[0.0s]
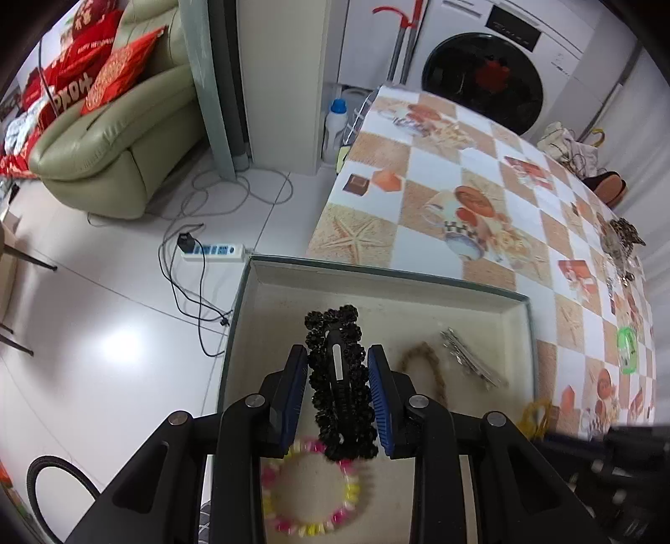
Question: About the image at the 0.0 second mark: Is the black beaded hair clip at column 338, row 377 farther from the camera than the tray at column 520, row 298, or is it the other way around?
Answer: the tray

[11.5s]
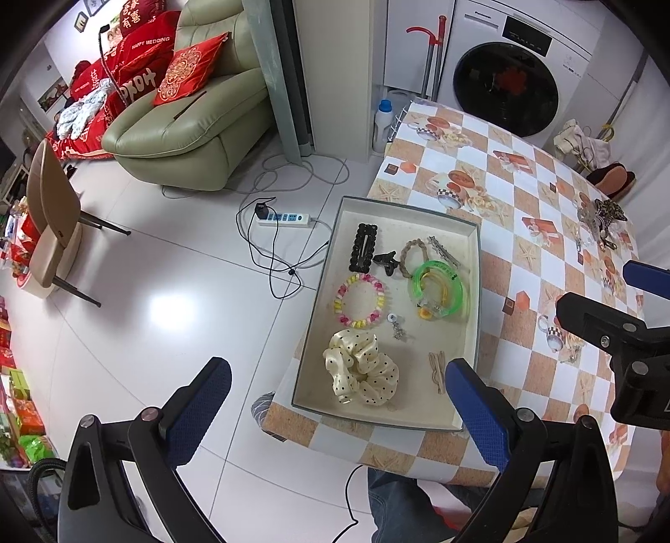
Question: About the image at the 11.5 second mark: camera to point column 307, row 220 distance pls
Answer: around 102.5 cm

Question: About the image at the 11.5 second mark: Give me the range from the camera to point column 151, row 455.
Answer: around 4.5 cm

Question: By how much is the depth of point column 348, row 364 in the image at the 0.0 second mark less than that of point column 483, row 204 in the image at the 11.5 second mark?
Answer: 27.4 cm

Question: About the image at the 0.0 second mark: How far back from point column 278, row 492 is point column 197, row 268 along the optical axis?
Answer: around 64.6 cm

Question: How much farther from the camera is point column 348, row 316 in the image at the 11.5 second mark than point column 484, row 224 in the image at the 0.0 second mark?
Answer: 9.8 cm

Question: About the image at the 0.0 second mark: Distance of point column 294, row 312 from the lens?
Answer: around 17.4 cm

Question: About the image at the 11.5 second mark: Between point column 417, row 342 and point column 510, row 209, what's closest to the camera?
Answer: point column 417, row 342

